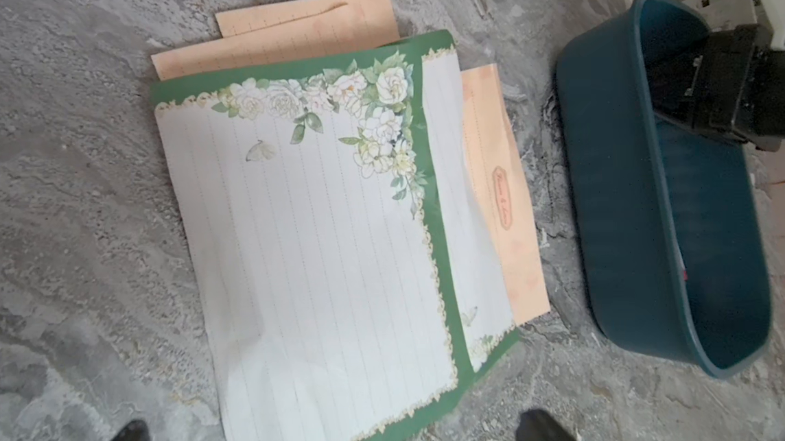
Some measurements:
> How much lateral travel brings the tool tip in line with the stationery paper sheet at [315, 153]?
Left 10 millimetres.
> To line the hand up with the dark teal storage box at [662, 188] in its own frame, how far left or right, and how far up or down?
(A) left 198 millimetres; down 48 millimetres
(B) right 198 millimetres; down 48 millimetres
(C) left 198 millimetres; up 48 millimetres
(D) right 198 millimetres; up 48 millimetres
B
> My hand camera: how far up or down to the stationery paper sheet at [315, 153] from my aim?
Up 3 millimetres.
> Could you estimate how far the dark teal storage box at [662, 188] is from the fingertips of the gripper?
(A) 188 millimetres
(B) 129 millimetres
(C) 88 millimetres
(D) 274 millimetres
D
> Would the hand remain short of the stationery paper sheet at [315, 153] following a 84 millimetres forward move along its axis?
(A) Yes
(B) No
A
